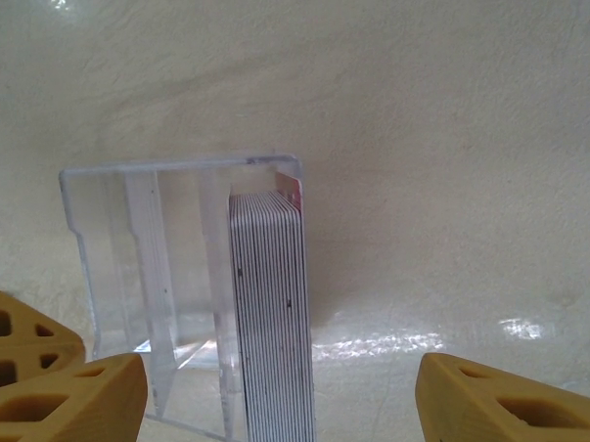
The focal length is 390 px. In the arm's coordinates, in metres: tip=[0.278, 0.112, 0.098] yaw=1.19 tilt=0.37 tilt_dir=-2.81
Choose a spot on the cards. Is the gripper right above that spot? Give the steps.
Cards: pixel (272, 323)
Where the gripper would land: (288, 357)
Offset right in the image ~ -0.004 m
Offset up in the image ~ 0.009 m
Image right, in the arm's axes = (cos(yaw), sin(yaw)) = (cos(1.19), sin(1.19)) = (0.372, 0.928)
Image up, in the arm's axes = (-sin(yaw), cos(yaw)) = (-0.928, 0.372)
Move = offset right * image right + offset up * image up = -0.004 * (0.372, 0.928) + 0.009 * (-0.928, 0.372) = (-0.010, 0.000) m
Target = tip + move = (0.278, 0.112) + (-0.010, 0.000) = (0.268, 0.112) m
Distance to move = sqrt((-0.010)**2 + 0.000**2) = 0.010 m
Lined up (within 0.02 m)? 0.010 < 0.02, so yes
